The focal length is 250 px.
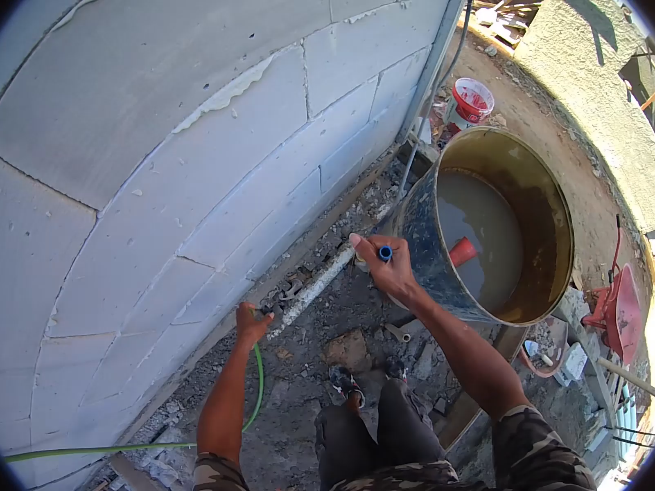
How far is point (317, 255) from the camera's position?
4.224 ft

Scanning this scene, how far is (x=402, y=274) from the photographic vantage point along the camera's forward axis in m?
0.358

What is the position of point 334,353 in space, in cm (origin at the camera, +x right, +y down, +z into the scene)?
(3.8, 55.0, 120.7)

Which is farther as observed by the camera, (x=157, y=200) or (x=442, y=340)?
(x=442, y=340)

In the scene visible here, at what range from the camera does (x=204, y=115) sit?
0.823 ft

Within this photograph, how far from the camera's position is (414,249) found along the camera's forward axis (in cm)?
67.9

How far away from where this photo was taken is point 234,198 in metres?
0.453

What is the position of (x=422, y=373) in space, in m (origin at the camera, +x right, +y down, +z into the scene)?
(0.532, 0.716, 1.213)

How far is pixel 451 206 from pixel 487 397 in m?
0.764

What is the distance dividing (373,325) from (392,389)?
525mm

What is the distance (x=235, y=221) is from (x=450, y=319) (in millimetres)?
449

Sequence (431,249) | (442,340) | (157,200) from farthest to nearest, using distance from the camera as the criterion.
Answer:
1. (431,249)
2. (442,340)
3. (157,200)

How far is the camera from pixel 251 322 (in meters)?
0.552

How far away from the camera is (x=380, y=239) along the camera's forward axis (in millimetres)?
367

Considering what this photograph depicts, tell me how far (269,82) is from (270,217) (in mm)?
403

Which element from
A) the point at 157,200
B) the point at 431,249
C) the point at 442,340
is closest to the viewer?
the point at 157,200

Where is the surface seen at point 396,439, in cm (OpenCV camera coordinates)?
(19.6, 54.9, 53.7)

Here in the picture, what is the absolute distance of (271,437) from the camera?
1.073 meters

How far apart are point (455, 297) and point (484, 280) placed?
1.352 ft

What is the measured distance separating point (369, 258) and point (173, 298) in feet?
1.520

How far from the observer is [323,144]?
58.6cm

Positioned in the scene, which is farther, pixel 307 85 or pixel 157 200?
pixel 307 85
